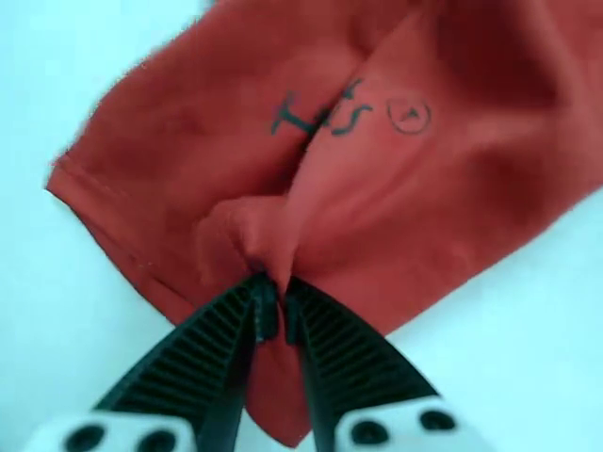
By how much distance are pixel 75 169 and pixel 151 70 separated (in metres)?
0.06

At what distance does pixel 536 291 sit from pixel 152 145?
14.8 centimetres

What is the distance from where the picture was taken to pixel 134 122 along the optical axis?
0.17 meters

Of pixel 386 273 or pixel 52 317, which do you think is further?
pixel 52 317

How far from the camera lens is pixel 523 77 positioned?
13.3 centimetres

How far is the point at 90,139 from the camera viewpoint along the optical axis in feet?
0.58

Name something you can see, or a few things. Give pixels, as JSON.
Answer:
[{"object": "red shirt", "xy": [311, 169]}]

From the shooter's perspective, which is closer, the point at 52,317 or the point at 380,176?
the point at 380,176

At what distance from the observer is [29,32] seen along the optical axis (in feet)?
0.72

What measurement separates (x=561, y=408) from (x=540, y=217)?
0.06 metres

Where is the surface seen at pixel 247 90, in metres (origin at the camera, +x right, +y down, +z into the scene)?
(-0.020, -0.051, 0.160)

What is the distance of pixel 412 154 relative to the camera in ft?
0.46

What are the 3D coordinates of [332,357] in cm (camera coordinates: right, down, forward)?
(0.7, 2.9, 9.5)

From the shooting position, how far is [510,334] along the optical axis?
135 millimetres

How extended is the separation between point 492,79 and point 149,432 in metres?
0.14

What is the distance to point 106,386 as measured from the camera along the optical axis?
0.639ft

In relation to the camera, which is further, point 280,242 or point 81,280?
point 81,280

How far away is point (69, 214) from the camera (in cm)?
20.5
